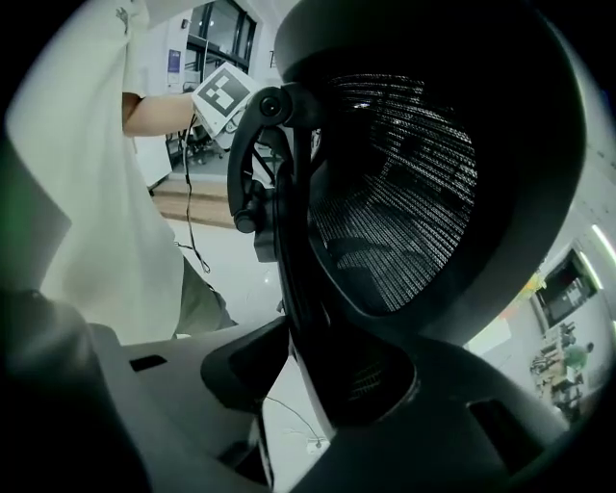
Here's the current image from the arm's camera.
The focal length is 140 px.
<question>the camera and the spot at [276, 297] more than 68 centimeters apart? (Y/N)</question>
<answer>Y</answer>
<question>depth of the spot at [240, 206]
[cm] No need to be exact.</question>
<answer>23</answer>
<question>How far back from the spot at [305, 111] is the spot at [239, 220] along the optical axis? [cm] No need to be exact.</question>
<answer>9</answer>
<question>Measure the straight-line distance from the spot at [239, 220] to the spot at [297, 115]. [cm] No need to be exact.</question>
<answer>18</answer>
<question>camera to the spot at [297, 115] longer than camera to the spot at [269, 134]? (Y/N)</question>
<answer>N</answer>
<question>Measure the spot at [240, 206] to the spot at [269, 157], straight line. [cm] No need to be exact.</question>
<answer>231</answer>
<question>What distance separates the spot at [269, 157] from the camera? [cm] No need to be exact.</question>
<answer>206</answer>
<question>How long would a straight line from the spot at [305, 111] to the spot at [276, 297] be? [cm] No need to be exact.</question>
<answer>115</answer>
